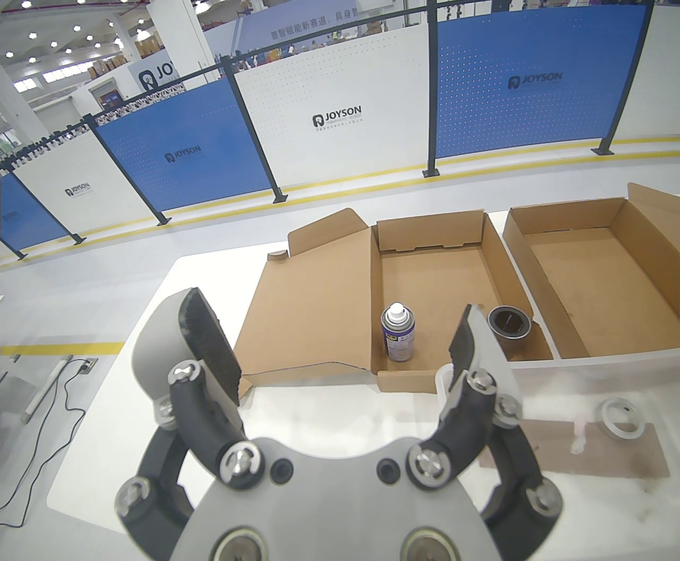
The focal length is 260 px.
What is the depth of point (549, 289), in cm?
35.2
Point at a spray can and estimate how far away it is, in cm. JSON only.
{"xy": [397, 332], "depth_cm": 32.5}
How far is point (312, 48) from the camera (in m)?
1.735
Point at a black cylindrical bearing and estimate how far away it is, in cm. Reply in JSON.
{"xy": [510, 323], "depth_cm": 33.0}
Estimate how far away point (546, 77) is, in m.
1.678
